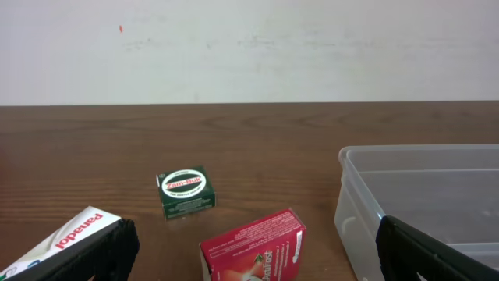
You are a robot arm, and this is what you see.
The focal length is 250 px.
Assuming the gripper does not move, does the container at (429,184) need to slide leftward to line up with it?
Yes
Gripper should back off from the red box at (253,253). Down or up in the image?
Up
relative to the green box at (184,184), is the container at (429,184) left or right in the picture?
Right
